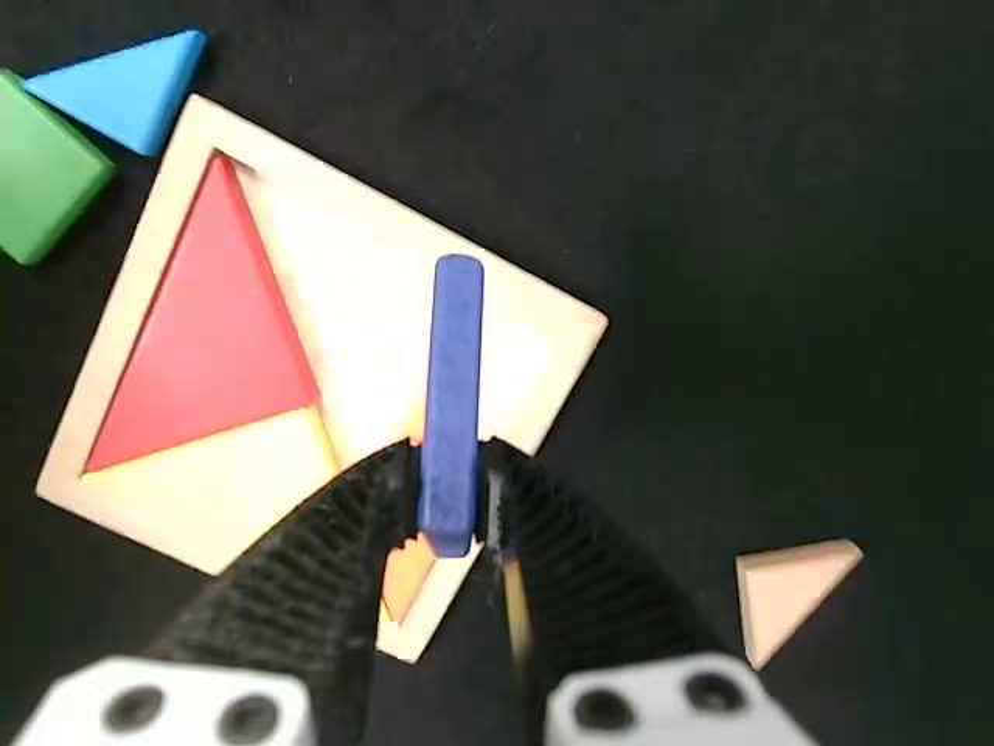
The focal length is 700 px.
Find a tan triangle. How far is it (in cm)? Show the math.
Position in the image: (794, 588)
Opposite edges: (749, 555), (812, 613)
Span in pixels = √((812 − 749)² + (613 − 555)²) = 86 px
Actual span ≈ 2.8 cm
Distance = focal length × actual span / span in pixels = 700 × 2.8 / 86 = 22.8 cm
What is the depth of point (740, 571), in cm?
21.5
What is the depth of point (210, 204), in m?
0.184
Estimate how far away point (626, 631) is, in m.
0.086
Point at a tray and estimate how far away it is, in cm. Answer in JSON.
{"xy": [379, 272], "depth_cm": 19.4}
